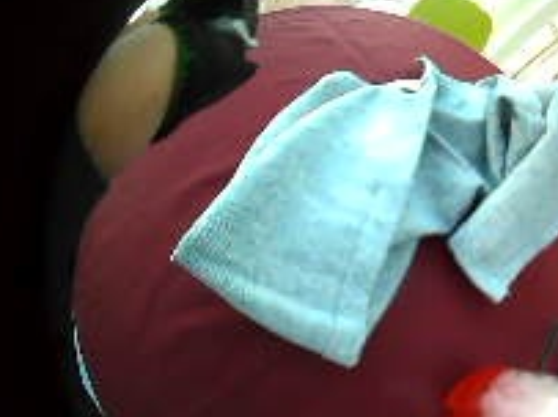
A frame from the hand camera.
[INFO] sensor-to-point at x=430, y=401 distance: 3.4 inches
[INFO] the point at x=427, y=240 camera depth: 5.4 inches
[INFO] depth at the point at x=460, y=237: 4.6 inches
[INFO] the point at x=402, y=240 range from camera: 4.9 inches
[INFO] distance the point at x=369, y=344 to the point at x=427, y=240: 3.5 inches
[INFO] depth to the point at x=438, y=193: 5.2 inches
